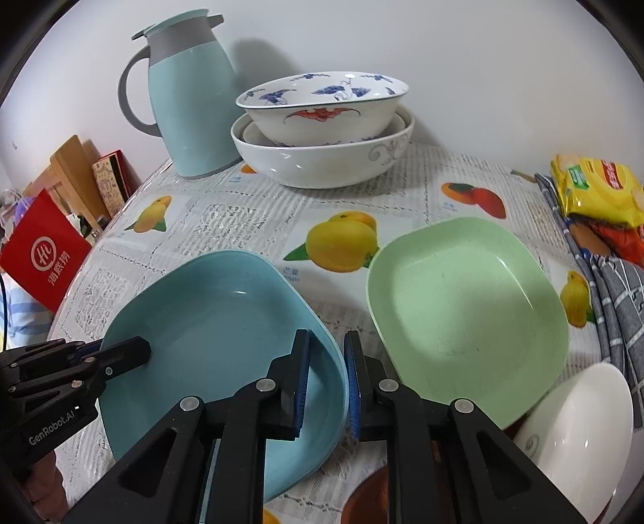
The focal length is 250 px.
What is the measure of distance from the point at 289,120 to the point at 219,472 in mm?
215

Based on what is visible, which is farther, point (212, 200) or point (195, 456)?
point (212, 200)

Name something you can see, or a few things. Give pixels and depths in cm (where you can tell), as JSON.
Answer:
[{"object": "small white bowl", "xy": [580, 427]}, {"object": "red bag", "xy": [44, 254]}, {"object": "checked cloth", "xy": [620, 298]}, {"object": "green square plate", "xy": [463, 315], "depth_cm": 15.9}, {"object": "light blue jug", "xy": [189, 105], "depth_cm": 21.0}, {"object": "blue square plate", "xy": [217, 343], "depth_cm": 14.7}]

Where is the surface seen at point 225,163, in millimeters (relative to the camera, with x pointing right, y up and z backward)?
(-136, 150, -291)

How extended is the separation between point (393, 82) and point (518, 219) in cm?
20.8

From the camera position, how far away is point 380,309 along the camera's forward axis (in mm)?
154

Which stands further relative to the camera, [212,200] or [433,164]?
[433,164]

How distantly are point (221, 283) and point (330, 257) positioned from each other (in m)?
0.082

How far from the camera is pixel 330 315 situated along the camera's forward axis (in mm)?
166

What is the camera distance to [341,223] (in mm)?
202

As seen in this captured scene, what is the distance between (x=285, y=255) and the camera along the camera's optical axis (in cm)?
19.2

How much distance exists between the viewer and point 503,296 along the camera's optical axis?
0.533ft

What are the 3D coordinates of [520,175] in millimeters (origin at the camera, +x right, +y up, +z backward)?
(294, 151, -269)

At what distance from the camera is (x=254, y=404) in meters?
0.065

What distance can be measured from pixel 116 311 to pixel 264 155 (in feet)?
0.668

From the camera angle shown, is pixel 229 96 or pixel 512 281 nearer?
pixel 512 281

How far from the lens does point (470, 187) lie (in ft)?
0.796

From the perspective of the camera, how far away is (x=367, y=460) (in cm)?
11.2
